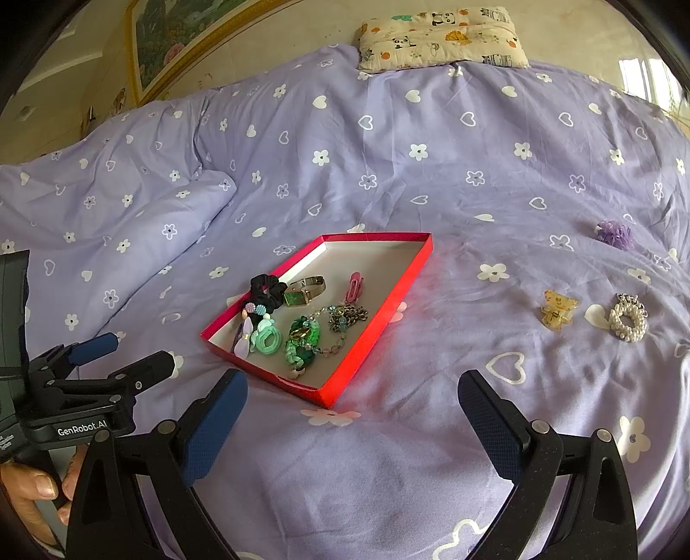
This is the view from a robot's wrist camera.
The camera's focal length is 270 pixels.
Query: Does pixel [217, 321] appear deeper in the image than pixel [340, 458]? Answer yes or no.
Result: Yes
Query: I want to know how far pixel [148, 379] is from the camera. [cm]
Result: 12.3 cm
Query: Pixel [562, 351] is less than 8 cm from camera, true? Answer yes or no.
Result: No
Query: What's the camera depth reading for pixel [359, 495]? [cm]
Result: 12.0 cm
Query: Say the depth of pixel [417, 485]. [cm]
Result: 11.7 cm
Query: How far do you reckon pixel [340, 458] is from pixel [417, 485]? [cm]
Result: 4.9 cm
